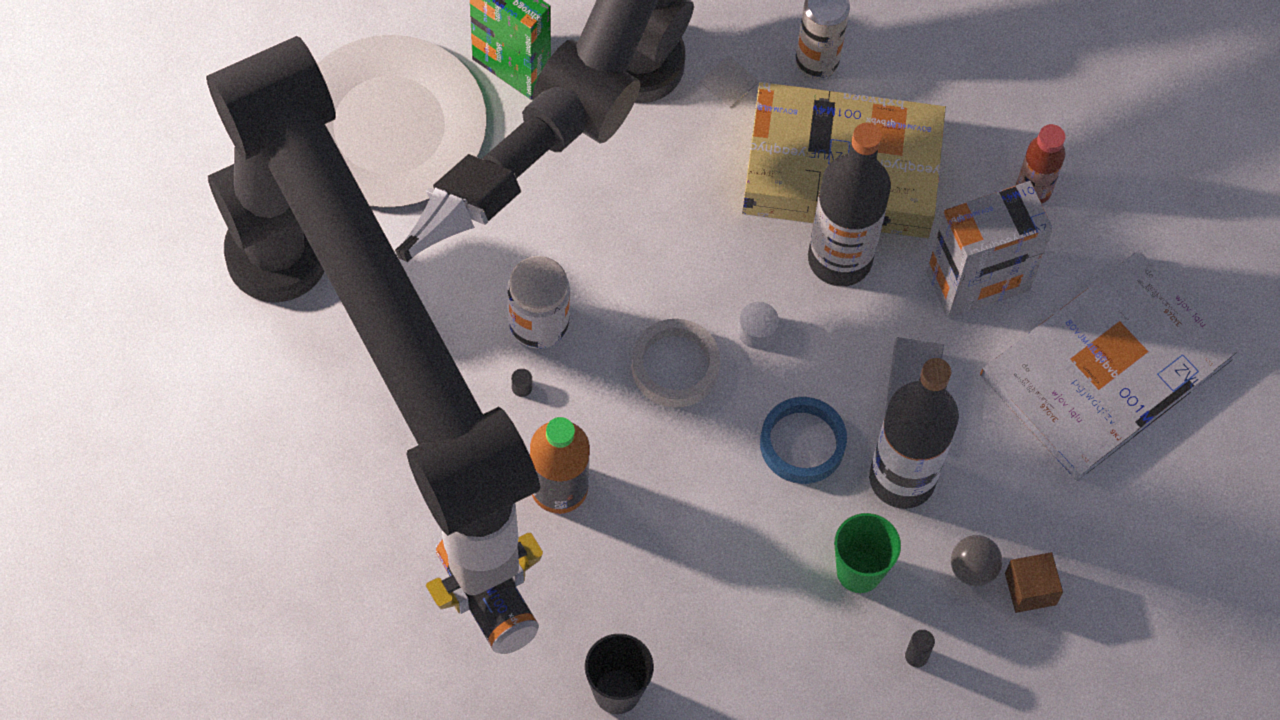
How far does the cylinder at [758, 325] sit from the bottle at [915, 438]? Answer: 0.30 m
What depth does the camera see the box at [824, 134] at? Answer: 3.33 m
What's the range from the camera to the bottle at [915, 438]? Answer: 3.03 m
